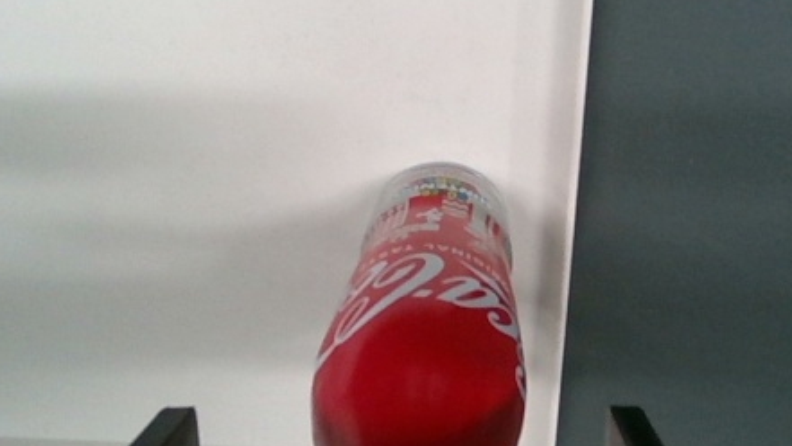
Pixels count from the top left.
Operator: On which side, left or right, of the fingers is the pale pink tray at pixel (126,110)?
A. left B. right
Robot: A. left
Operator: What's the forward offset of the pale pink tray from the fingertips along the tool axis?
A. 9.4 in B. 2.1 in C. 19.8 in D. 4.5 in
Robot: D. 4.5 in
Operator: What's the spacing between the jaw tips and the coke bottle?
A. 1.5 in B. 2.6 in C. 0.8 in D. 4.7 in
Robot: C. 0.8 in
